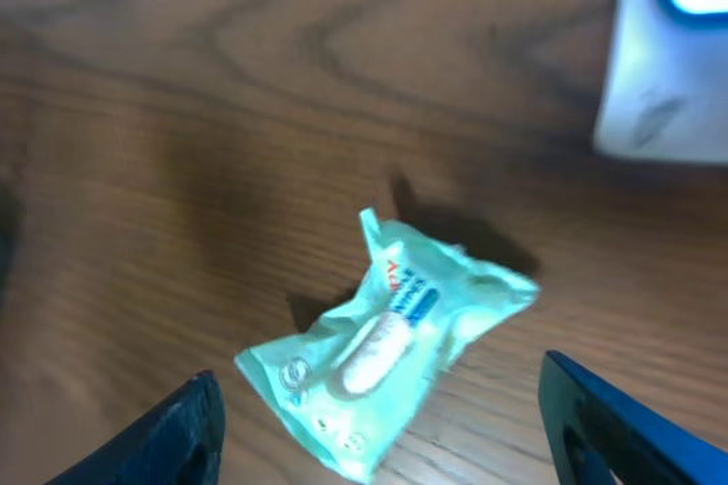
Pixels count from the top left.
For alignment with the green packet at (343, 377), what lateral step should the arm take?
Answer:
1.1 cm left.
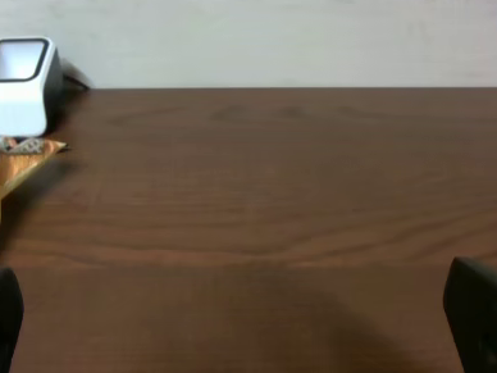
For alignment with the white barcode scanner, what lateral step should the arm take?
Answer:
23.6 cm left.
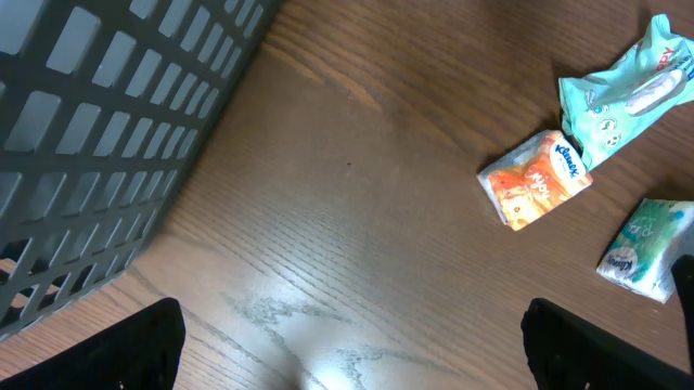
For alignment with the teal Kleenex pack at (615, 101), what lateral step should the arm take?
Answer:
20.2 cm right.
